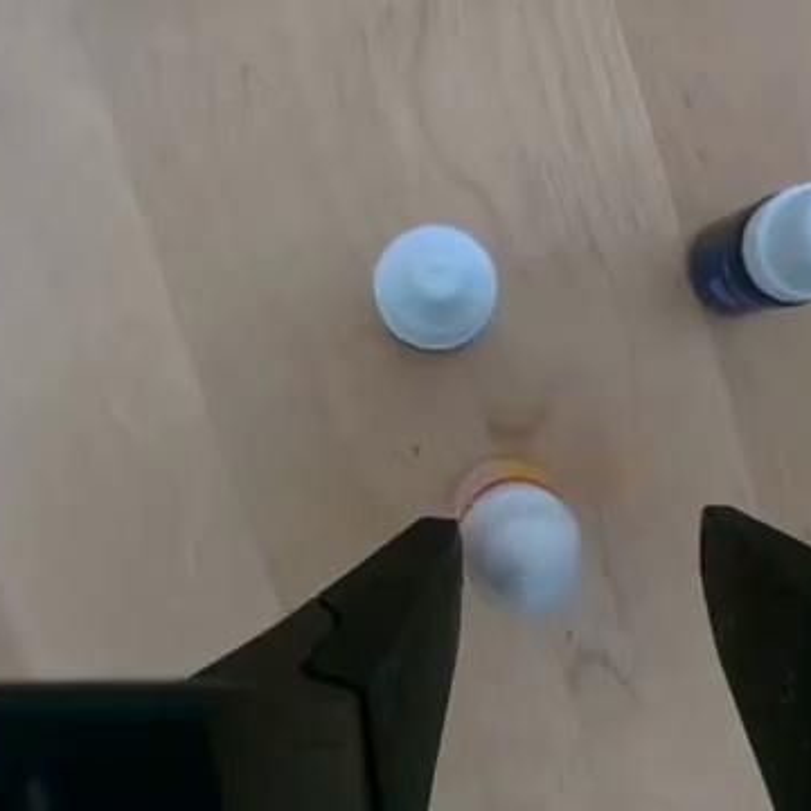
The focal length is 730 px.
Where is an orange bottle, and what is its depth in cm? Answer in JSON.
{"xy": [519, 537], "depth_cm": 9.6}
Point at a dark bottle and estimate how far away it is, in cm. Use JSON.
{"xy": [794, 244], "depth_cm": 10.2}
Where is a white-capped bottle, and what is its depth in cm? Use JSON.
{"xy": [435, 287], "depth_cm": 9.0}
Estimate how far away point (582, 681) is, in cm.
14.0
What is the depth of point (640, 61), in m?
0.135
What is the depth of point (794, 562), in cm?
8.3
